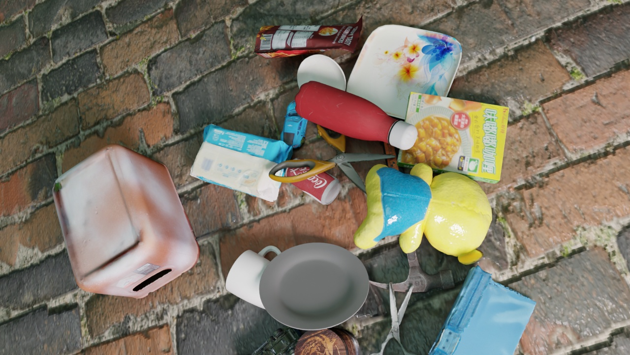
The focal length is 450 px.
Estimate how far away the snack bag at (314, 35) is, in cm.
89.8
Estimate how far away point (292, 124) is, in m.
0.87
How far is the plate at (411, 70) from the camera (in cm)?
85.0
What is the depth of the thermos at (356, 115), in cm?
79.3
